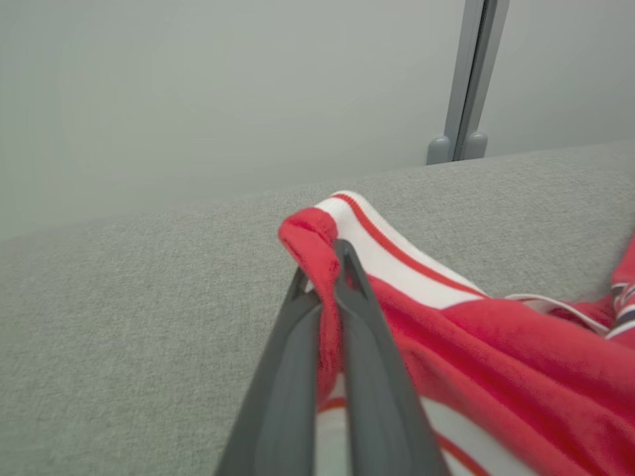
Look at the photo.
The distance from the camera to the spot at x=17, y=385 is 18.5 cm.
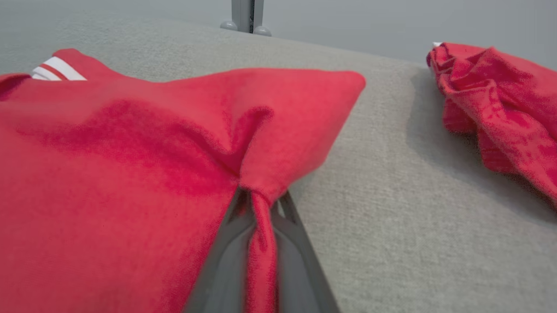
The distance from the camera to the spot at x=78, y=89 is 15.3 cm.
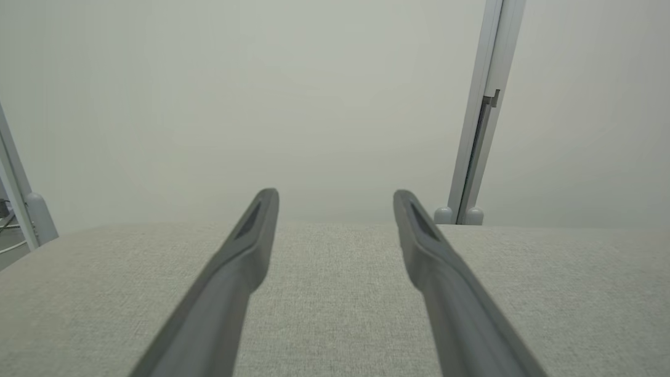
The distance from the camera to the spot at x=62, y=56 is 58.3 cm.
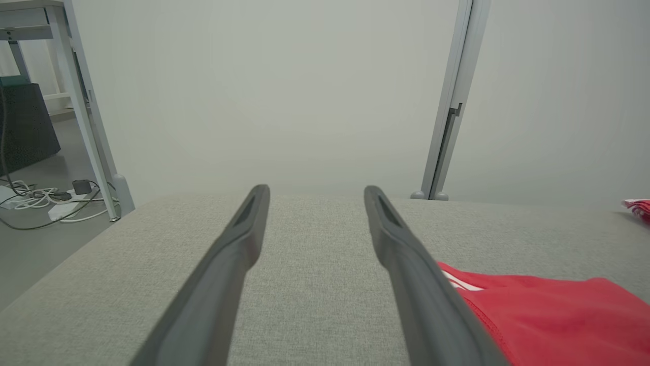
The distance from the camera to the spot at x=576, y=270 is 28.3 cm.
